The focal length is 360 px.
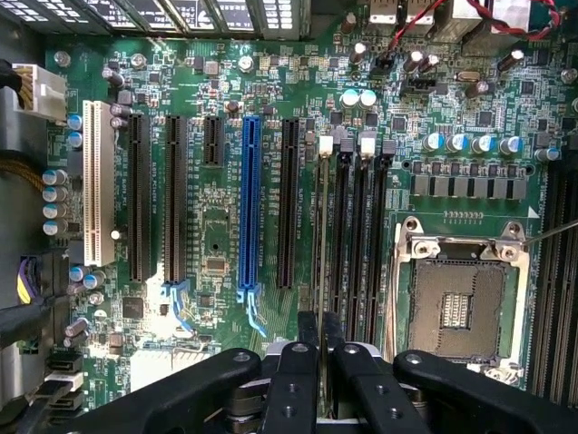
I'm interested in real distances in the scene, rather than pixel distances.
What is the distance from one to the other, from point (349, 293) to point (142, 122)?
14.2 cm

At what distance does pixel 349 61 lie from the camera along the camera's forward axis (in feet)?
0.615

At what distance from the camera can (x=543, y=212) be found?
0.192m

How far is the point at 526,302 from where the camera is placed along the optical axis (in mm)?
196

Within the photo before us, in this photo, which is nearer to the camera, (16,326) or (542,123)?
(16,326)

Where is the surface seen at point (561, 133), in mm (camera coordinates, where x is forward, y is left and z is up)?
(188, -145, 45)

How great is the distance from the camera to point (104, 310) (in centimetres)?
20.1

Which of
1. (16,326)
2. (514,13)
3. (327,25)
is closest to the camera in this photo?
(16,326)

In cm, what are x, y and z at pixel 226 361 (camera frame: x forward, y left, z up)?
(9.9, 1.8, -4.1)

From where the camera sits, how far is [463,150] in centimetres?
19.0

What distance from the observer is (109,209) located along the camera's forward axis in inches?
7.43

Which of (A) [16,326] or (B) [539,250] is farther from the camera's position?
(B) [539,250]

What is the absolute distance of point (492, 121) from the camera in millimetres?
188

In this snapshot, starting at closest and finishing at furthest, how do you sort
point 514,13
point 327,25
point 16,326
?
point 16,326 < point 514,13 < point 327,25

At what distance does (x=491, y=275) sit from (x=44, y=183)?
0.818 feet

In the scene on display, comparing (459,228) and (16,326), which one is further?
(459,228)

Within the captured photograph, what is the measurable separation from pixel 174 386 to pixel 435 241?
150 millimetres

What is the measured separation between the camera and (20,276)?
167 millimetres

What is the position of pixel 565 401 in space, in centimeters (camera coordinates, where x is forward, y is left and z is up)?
(19.8, -15.6, -10.4)

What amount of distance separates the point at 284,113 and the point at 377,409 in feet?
0.496

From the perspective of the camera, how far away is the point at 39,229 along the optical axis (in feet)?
0.642

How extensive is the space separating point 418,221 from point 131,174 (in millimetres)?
155

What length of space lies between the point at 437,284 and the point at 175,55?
187 millimetres
